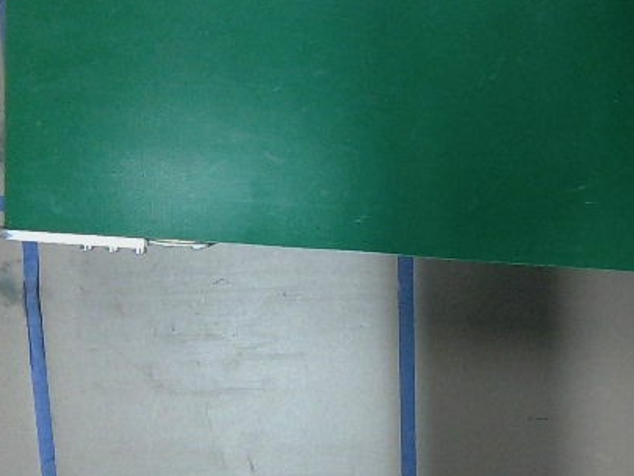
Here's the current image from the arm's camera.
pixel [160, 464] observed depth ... 50 centimeters
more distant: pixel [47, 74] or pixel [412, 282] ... Pixel [412, 282]
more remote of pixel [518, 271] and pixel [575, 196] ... Pixel [518, 271]
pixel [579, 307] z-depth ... 46 centimeters
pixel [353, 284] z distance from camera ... 47 centimeters
